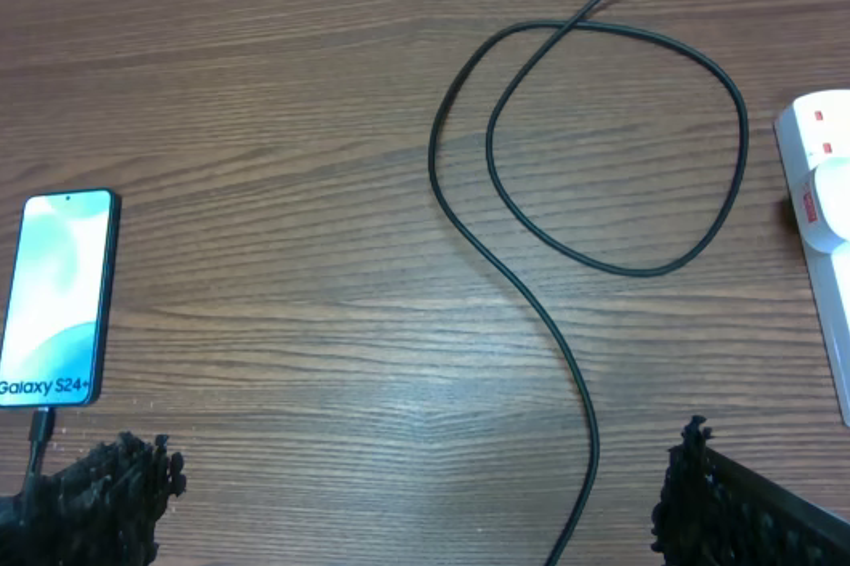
At its longest, the phone near (58, 308) measures roughly 6 in.
